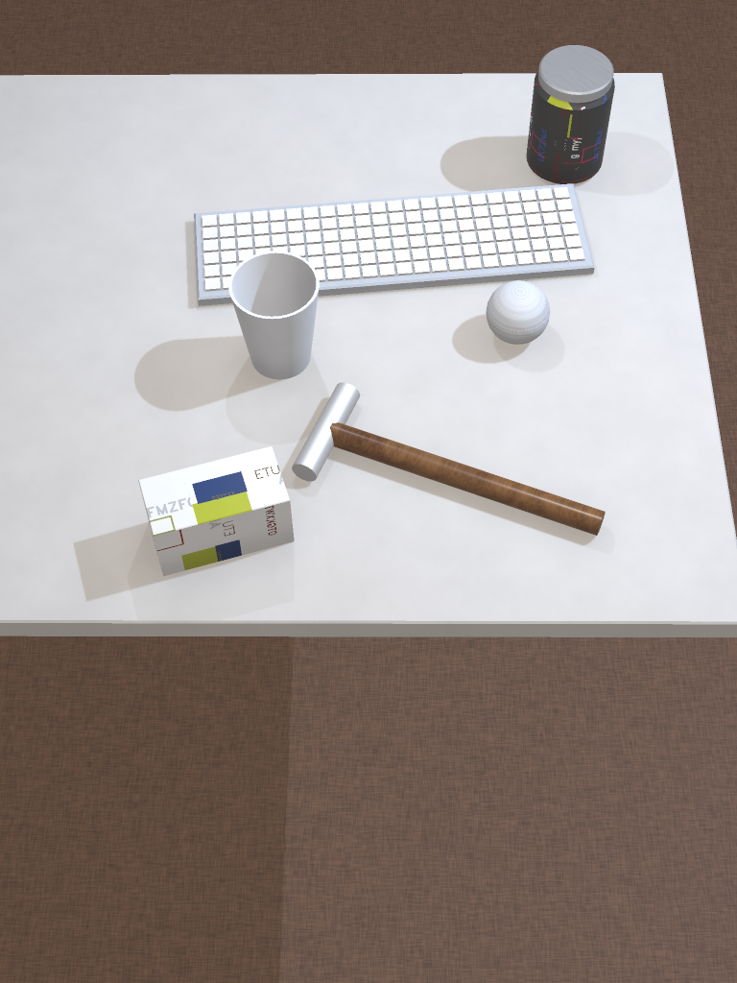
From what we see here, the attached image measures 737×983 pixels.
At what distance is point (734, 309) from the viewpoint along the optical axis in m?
2.616

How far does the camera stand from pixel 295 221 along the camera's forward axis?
159.9 centimetres

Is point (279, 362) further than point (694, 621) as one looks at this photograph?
Yes

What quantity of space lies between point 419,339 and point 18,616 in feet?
1.668

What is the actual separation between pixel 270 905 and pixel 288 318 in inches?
38.30

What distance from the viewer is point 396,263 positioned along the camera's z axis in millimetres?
1562

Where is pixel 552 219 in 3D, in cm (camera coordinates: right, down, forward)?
(20.5, -30.4, 159.7)

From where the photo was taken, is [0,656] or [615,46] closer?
[0,656]

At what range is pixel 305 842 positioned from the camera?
81.23 inches

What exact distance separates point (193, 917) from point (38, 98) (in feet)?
3.670

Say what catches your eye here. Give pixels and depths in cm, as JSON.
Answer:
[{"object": "cup", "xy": [275, 296], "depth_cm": 148.7}, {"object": "keyboard", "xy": [403, 240], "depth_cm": 158.1}]

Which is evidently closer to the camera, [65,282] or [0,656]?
[65,282]

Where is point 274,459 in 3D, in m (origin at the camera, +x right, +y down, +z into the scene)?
(-0.088, -0.030, 1.349)

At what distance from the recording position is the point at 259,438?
1454mm

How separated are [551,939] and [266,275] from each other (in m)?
1.052

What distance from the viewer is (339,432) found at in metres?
1.426

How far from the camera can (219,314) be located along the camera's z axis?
1547mm

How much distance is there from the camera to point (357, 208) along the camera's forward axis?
5.280ft
